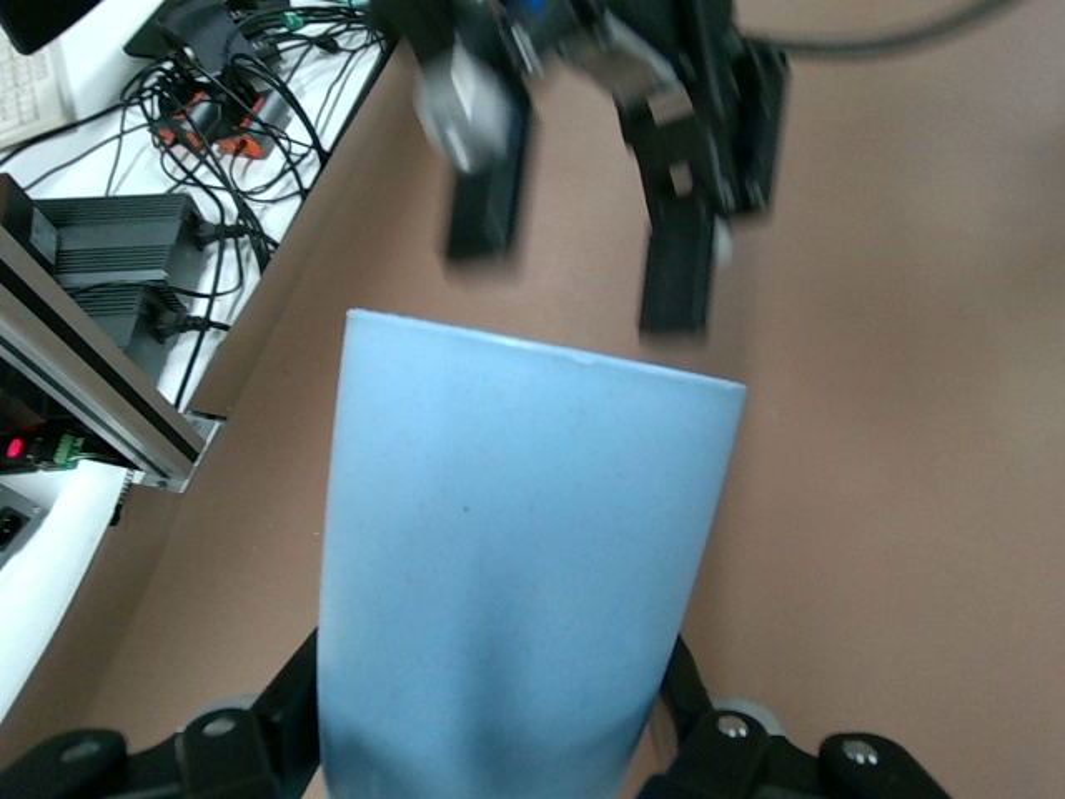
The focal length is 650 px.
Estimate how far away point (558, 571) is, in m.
0.097
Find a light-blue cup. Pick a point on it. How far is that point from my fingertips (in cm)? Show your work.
Where the fingertips would meet: at (497, 650), depth ≈ 16.4 cm
Light-blue cup: at (523, 486), depth ≈ 9.2 cm
Forward = object depth - fingertip depth = 9.2 - 16.4 = -7.2 cm
Right of the fingertips ≈ 0.8 cm
Down from the fingertips ≈ -5.1 cm
Total distance = sqrt(forward^2 + right^2 + down^2) = sqrt((-7.2)^2 + 0.8^2 + (-5.1)^2) = 8.9 cm
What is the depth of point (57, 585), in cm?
48.7
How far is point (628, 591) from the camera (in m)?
0.103
